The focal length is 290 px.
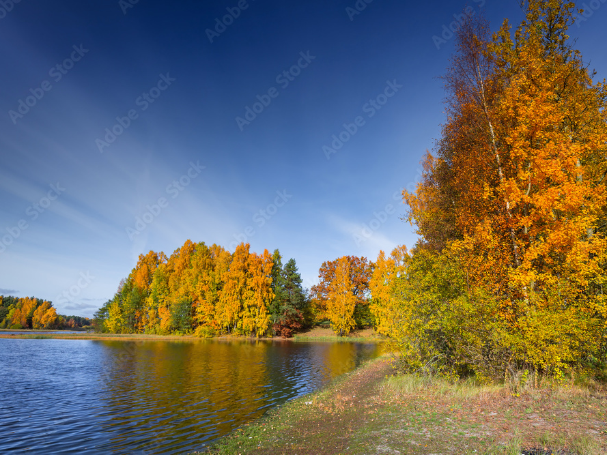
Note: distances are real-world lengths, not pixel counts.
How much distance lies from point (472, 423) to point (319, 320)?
63.9 metres

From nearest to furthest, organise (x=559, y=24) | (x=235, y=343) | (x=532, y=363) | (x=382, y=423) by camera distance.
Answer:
(x=382, y=423)
(x=532, y=363)
(x=559, y=24)
(x=235, y=343)

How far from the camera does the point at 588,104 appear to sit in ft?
45.0

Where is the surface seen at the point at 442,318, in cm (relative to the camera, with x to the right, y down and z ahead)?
(635, 417, 1320)

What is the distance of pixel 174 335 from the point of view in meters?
60.5

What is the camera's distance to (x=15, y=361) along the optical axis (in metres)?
27.0

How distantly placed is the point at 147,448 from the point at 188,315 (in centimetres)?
5605

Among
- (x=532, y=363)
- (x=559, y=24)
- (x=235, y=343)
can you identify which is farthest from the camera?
(x=235, y=343)

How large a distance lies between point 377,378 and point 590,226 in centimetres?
1382

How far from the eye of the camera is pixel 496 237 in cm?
1253

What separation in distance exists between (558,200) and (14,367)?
37.9 meters

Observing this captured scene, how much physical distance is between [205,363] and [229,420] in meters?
16.4

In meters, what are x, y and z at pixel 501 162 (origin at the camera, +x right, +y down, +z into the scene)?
(9.91, -3.22, 14.32)

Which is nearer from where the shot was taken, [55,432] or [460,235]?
[55,432]

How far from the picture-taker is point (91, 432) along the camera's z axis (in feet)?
36.8

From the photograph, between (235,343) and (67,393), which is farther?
(235,343)

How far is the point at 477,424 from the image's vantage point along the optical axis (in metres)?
8.62

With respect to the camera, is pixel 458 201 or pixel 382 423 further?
pixel 458 201

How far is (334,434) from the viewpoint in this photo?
9364 mm

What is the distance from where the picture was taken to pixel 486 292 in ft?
39.5

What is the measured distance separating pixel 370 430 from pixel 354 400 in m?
4.42

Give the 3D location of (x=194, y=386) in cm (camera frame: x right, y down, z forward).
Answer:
(-664, 981, 1834)

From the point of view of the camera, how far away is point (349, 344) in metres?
50.2
